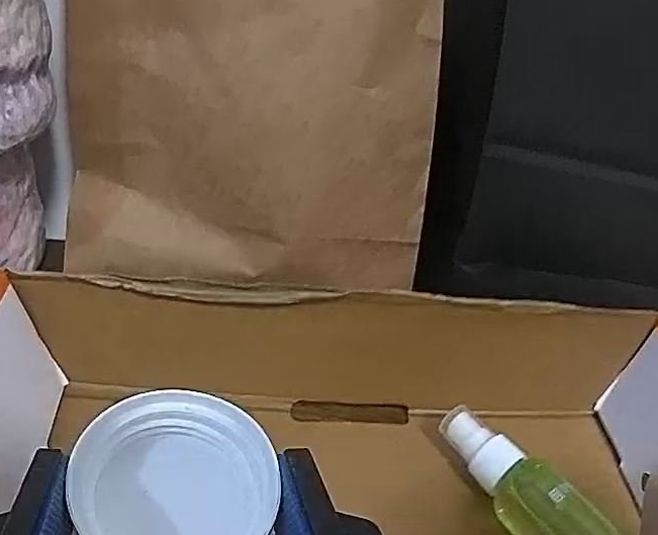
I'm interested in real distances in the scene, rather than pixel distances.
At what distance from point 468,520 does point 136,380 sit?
0.534ft

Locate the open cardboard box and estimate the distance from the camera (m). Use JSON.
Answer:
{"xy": [378, 359], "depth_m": 0.283}

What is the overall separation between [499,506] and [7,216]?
0.947ft

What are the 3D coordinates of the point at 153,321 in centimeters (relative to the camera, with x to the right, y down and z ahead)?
(-7.4, 2.3, 25.6)

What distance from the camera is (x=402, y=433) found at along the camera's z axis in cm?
29.0

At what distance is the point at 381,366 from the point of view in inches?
11.24

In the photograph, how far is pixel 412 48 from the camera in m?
0.31

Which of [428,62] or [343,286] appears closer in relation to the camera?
[428,62]

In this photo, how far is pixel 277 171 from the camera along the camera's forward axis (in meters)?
0.32

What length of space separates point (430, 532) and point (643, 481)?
0.398 ft

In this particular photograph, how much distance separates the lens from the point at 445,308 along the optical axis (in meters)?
0.27

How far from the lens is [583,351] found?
0.30m

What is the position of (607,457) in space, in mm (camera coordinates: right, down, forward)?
(153, 95, 298)

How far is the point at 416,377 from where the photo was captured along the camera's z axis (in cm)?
29.2

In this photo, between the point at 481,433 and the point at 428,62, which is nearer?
the point at 481,433

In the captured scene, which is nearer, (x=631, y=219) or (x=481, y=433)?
(x=481, y=433)

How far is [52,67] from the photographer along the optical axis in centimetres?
32.4

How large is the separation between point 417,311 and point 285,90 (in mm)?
129
